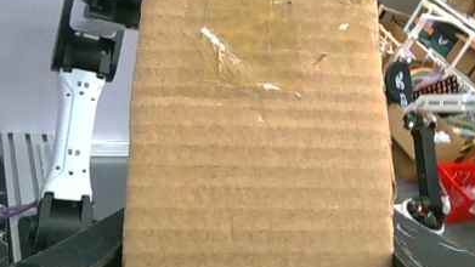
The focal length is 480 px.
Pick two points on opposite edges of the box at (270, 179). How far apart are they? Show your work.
Physical size ≈ 5.1 cm
Edges: (128, 179), (391, 179)
Size in the image = 391 − 128 = 263 px
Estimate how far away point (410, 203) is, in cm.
108.6
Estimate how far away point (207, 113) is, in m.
0.092
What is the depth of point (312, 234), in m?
0.088
